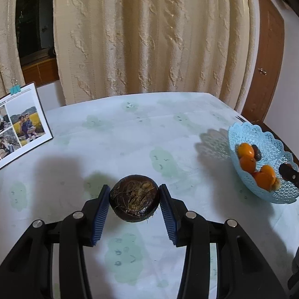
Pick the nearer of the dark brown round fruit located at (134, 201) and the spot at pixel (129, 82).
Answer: dark brown round fruit located at (134, 201)
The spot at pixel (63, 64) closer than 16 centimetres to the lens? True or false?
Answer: False
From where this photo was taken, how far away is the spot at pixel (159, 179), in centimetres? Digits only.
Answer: 21.9
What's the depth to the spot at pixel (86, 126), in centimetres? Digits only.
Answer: 30.9
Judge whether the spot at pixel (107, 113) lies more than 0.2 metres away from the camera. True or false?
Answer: True
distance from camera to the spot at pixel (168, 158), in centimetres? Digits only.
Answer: 25.5
